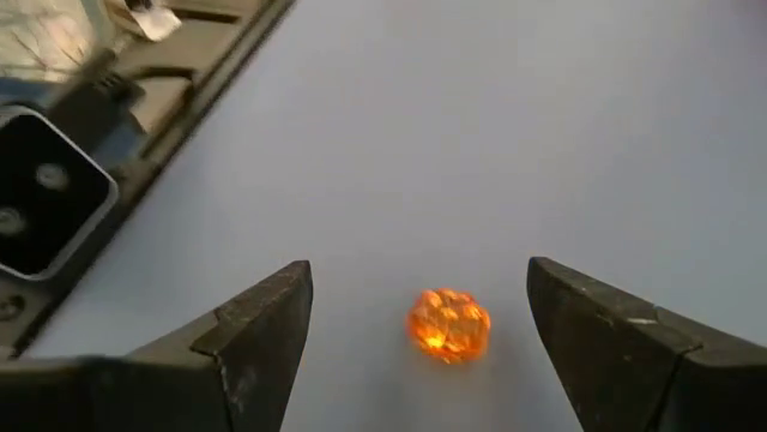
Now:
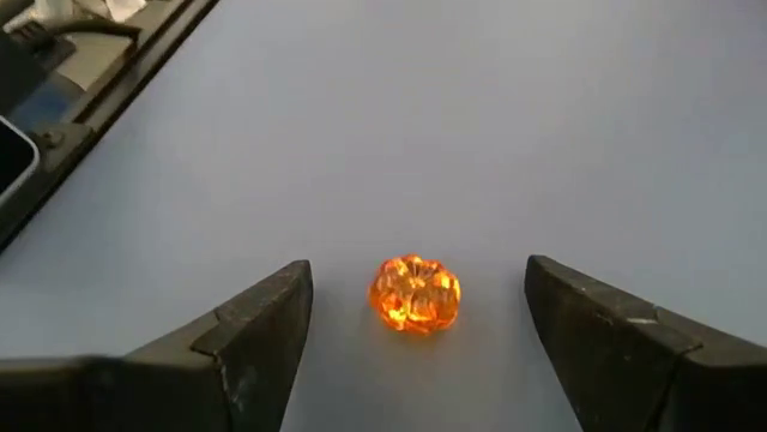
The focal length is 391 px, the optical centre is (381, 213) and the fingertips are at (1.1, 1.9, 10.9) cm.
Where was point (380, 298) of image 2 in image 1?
[417, 326]
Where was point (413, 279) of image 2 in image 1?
[446, 310]
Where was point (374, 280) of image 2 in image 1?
[411, 310]
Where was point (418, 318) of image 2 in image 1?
[453, 347]
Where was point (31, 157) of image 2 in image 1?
[108, 191]
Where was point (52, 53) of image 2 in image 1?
[127, 99]
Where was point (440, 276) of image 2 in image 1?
[470, 307]
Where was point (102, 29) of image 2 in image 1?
[165, 73]
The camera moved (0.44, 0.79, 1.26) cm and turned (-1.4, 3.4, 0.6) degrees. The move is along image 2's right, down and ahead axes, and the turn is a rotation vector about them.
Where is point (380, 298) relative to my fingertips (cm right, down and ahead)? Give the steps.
Same point in image 1: (417, 326)
Lens distortion: small
Without the rotation = (417, 326) rotated by (1.4, -3.4, -0.6) degrees = (395, 315)
Shift in y = 315 - 298 = 17 px
Pixels from centre = 315 - 213 = 102 px
Depth = (focal length * move down - pixels from centre * move ahead) / shift = (391 * 0.79 - 102 * 1.26) / 17 = (308.89 - 128.52) / 17 = 180.37 / 17 = 10.6 cm
Right of the camera = (x - centre x) * depth / focal length = (380 - 381) * 10.6 / 391 = 0.0 cm
Down from the camera = (y - centre y) * depth / focal length = (298 - 213) * 10.6 / 391 = 2.3 cm
Offset = (right, down, depth) - fingertips = (0.0, 2.3, 10.6) - (1.1, 1.9, 10.9) = (-1.1, 0.4, -0.3) cm
Between the fingers? yes
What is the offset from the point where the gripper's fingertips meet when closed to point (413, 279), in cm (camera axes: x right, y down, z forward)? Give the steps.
Same point in image 1: (446, 310)
Lens distortion: small
Without the rotation = (446, 310) rotated by (1.4, -3.4, -0.6) degrees = (423, 299)
Shift in y = 299 - 279 = 20 px
Pixels from centre = 299 - 213 = 86 px
Depth = (focal length * move down - pixels from centre * move ahead) / shift = (391 * 0.79 - 86 * 1.26) / 20 = (308.89 - 108.36) / 20 = 200.53 / 20 = 10.0 cm
Right of the camera = (x - centre x) * depth / focal length = (413 - 381) * 10.0 / 391 = 0.8 cm
Down from the camera = (y - centre y) * depth / focal length = (279 - 213) * 10.0 / 391 = 1.7 cm
Offset = (right, down, depth) - fingertips = (0.8, 1.7, 10.0) - (1.1, 1.9, 10.9) = (-0.3, -0.2, -0.9) cm
Between the fingers? yes
